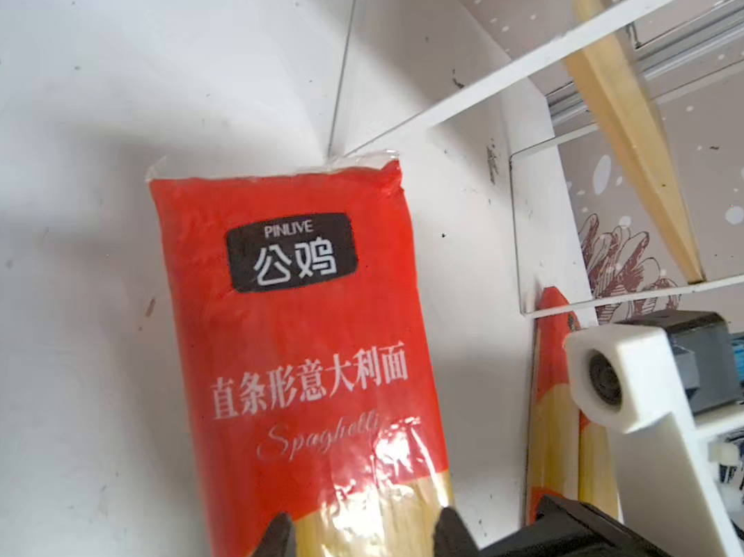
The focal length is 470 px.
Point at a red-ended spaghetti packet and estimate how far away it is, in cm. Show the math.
Location: (305, 345)
Opposite edges: (194, 448), (439, 408)
Span in the image = sqrt((439 - 194)^2 + (448 - 408)^2) = 248 px
Actual span ≈ 7.8 cm
Depth = focal length * actual span / span in the image = 470 * 7.8 / 248 = 14.8 cm
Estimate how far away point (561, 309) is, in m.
0.477
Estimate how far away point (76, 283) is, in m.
0.179
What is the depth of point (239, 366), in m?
0.141
